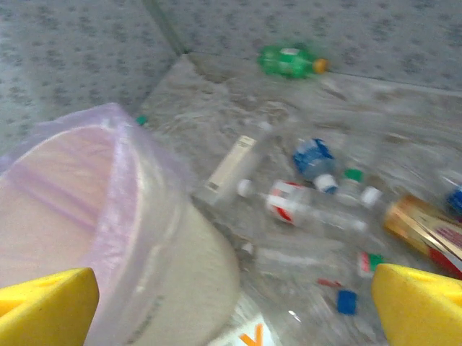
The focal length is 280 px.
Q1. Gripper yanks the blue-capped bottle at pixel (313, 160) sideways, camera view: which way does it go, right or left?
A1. left

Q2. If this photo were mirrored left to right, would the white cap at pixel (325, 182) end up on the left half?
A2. yes

